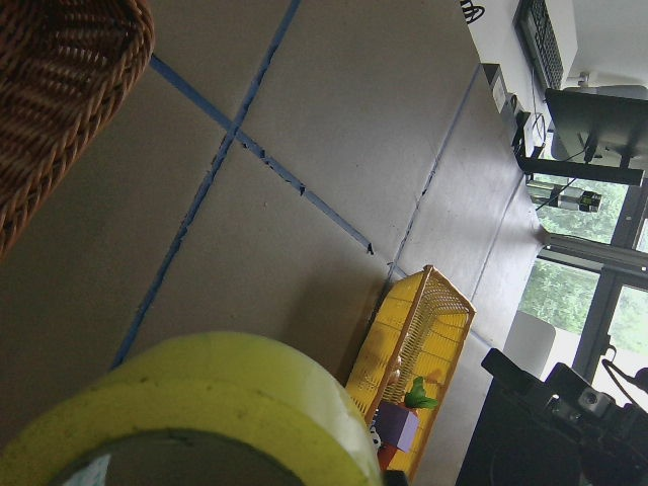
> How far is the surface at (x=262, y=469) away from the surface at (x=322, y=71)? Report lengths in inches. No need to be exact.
About 19 in.
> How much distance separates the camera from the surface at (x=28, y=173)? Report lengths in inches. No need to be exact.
About 11 in.
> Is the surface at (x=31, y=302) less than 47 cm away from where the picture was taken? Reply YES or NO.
YES.
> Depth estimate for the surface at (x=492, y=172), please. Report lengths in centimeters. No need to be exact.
About 101 cm.
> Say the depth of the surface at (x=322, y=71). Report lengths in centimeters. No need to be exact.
About 53 cm.
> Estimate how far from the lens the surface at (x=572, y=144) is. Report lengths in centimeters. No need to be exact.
About 122 cm.
